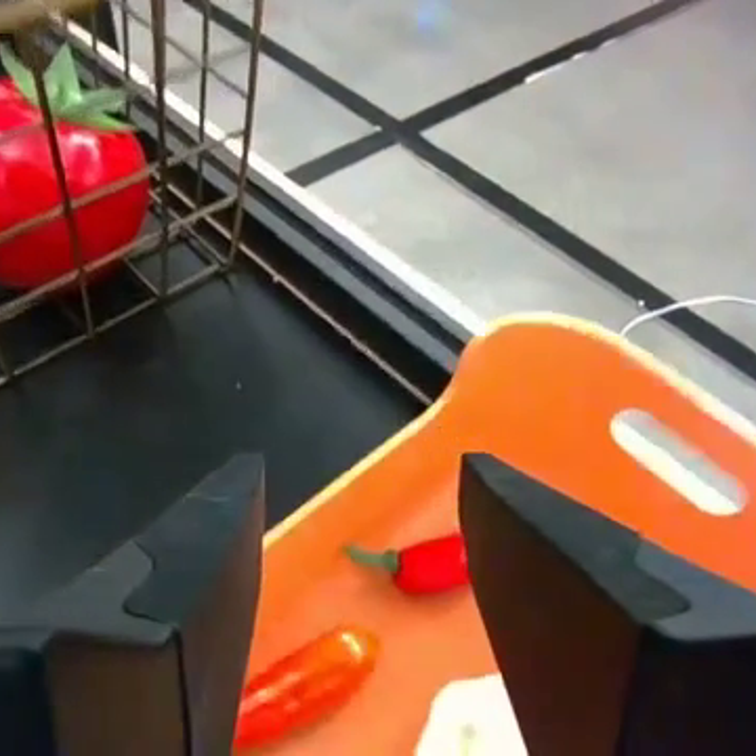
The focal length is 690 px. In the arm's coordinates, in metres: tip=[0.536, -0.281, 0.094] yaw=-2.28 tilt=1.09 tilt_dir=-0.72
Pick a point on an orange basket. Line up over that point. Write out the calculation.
Orange basket: pixel (553, 376)
Where the gripper would land: (351, 644)
Offset right in the image ≈ 0.051 m
Offset up in the image ≈ 0.054 m
Image right, in the arm's axes = (cos(yaw), sin(yaw)) = (cos(-2.28), sin(-2.28)) = (-0.651, -0.759)
Image up, in the arm's axes = (-sin(yaw), cos(yaw)) = (0.759, -0.651)
Move = offset right × image right + offset up × image up = 0.051 × (-0.651, -0.759) + 0.054 × (0.759, -0.651) = (0.008, -0.074) m
Target = tip + move = (0.536, -0.281) + (0.008, -0.074) = (0.544, -0.355) m
Length of the move = √(0.008² + (-0.074)²) = 0.074 m
Lined up before the move (within 0.02 m)? 0.074 ≥ 0.02, so no
